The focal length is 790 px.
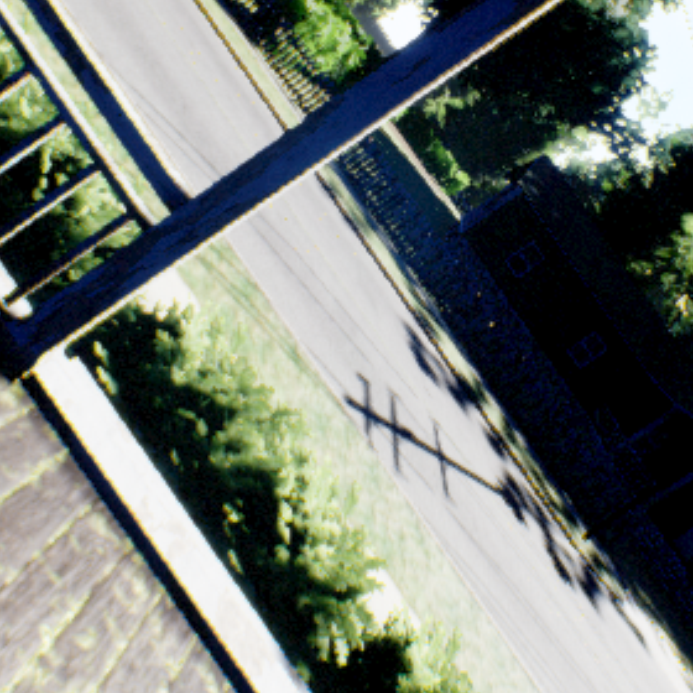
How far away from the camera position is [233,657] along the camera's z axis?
13.1ft

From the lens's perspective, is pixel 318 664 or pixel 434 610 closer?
pixel 318 664

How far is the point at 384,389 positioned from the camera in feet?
43.1

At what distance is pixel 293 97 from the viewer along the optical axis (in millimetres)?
22770

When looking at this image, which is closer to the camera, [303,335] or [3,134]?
[3,134]

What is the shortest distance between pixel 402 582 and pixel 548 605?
21.0 feet

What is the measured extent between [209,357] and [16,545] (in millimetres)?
3268

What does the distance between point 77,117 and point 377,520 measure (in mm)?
6654

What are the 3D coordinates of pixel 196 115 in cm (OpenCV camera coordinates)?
(-238, -379, 1268)

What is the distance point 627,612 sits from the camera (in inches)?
828

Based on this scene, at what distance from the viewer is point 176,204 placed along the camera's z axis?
3.56 m

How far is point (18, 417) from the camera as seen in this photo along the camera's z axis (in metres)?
3.71

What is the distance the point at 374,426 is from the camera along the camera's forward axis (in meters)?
11.6

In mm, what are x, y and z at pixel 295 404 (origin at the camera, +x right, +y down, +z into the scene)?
(-493, 543, 9170)

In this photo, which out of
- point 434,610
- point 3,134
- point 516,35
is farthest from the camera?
point 516,35

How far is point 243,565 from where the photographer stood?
6.06 metres

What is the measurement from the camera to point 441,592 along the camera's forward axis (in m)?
9.86

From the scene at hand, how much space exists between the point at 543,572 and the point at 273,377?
8.68 m

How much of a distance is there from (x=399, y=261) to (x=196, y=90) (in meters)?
9.25

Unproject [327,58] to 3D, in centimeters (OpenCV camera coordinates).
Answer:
(-65, -1047, 2744)

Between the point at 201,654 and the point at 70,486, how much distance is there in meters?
0.94

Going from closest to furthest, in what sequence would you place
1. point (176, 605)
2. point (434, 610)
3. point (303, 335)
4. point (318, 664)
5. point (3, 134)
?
point (176, 605), point (3, 134), point (318, 664), point (434, 610), point (303, 335)
